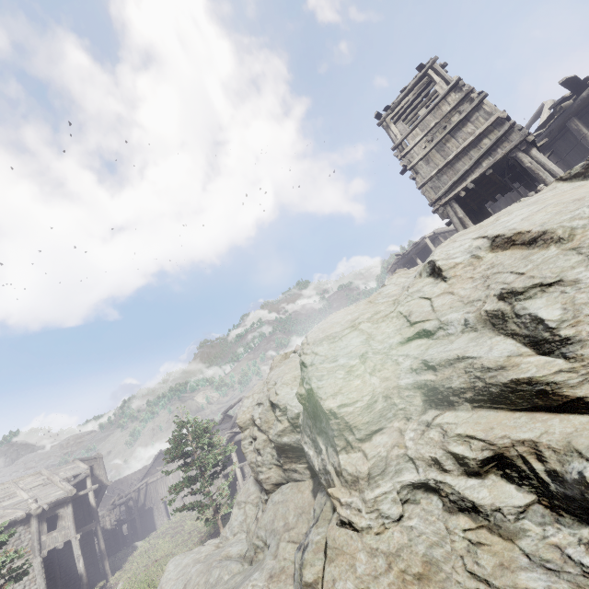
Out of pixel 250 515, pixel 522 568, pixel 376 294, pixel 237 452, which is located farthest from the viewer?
pixel 237 452

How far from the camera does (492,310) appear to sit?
406 cm

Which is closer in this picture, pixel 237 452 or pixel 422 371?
pixel 422 371

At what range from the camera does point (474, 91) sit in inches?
459

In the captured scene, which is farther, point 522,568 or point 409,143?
point 409,143

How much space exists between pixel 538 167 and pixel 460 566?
11820mm

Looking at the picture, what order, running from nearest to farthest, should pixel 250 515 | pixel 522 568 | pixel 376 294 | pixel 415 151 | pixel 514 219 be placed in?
1. pixel 522 568
2. pixel 514 219
3. pixel 376 294
4. pixel 250 515
5. pixel 415 151

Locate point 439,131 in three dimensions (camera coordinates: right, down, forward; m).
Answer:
(6.11, -6.88, 12.41)

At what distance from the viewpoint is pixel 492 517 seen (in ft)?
11.0

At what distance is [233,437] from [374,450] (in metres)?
26.7

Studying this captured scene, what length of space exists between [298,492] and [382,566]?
593 centimetres

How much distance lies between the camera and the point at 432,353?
433 cm

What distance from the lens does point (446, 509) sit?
12.4ft

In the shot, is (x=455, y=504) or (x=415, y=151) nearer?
(x=455, y=504)

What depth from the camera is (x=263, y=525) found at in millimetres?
8867

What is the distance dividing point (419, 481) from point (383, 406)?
1.04m

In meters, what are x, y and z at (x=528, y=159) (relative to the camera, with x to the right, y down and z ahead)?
(8.09, -4.66, 10.17)

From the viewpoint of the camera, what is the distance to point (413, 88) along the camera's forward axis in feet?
44.9

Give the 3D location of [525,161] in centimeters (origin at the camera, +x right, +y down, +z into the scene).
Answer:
(804, -462, 1023)

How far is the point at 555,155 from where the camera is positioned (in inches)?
641

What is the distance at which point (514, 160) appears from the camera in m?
10.9

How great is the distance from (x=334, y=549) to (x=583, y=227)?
5.55m

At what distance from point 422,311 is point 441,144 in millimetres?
10610
